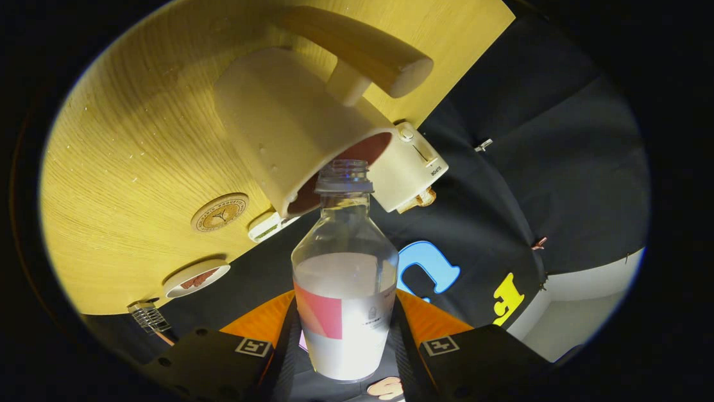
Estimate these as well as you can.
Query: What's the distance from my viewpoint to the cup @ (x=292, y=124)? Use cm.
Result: ~7.3 centimeters
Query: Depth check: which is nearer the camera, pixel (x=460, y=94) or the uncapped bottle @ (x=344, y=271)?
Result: The uncapped bottle @ (x=344, y=271)
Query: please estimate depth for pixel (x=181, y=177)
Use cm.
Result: ~14.0 centimeters
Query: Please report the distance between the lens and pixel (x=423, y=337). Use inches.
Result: ~3.0 inches
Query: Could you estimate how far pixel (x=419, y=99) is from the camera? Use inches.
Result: ~16.6 inches
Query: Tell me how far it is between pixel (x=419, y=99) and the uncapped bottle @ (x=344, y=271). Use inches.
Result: ~18.8 inches
